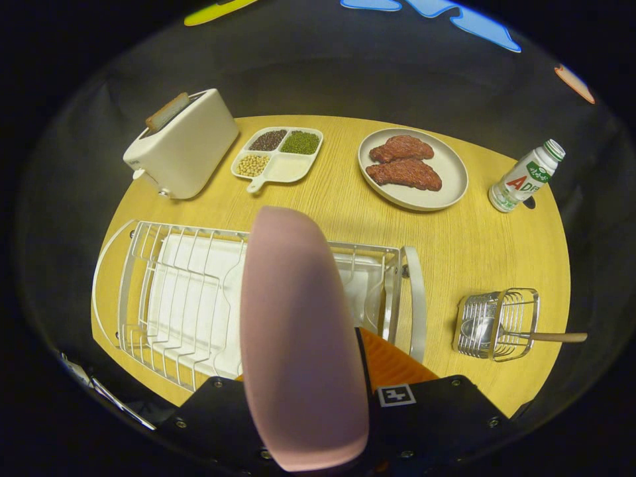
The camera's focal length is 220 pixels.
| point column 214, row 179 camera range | 369 mm |
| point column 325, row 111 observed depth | 427 mm |
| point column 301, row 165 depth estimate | 345 mm |
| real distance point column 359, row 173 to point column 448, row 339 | 322 mm |
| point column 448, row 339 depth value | 220 mm |
